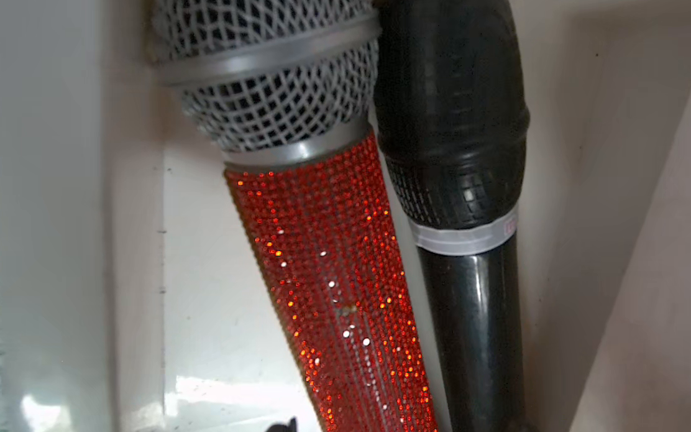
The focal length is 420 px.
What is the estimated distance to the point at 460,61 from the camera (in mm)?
95

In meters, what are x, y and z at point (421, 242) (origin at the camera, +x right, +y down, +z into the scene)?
(0.022, 0.007, 0.117)

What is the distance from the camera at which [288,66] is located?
3.35 inches

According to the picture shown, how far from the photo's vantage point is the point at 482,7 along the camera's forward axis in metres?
0.09

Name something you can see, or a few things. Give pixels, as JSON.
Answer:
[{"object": "black microphone", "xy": [462, 259]}, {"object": "red microphone", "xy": [335, 303]}, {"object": "pulled-out drawer", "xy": [55, 225]}]

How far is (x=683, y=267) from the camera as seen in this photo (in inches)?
3.30

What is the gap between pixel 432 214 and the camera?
0.11 m

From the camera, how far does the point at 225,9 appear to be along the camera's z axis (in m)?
0.08

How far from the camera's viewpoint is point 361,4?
9.1 cm

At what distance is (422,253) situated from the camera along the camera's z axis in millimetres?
119
